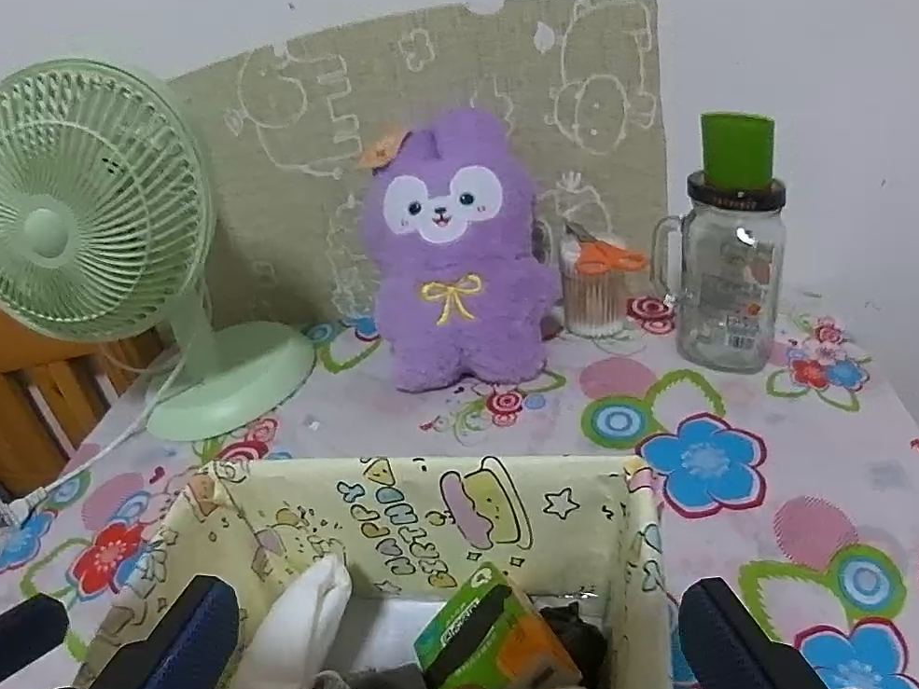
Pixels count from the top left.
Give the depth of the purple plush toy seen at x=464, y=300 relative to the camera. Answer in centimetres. 39.7 cm
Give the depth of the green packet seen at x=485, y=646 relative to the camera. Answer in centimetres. 19.6 cm
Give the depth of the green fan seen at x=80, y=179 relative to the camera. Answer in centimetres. 27.1 cm
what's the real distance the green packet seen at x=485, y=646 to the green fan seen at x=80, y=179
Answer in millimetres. 339 mm
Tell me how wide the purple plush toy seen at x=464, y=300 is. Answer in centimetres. 11.9 cm
